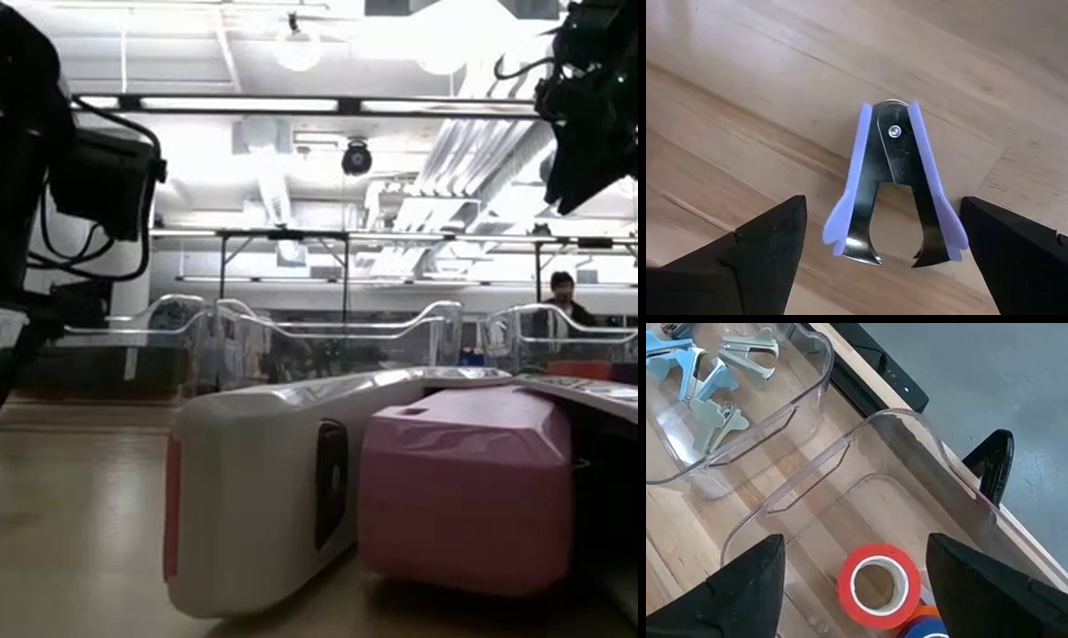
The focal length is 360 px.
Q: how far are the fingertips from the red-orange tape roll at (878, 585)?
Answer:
0.215 m
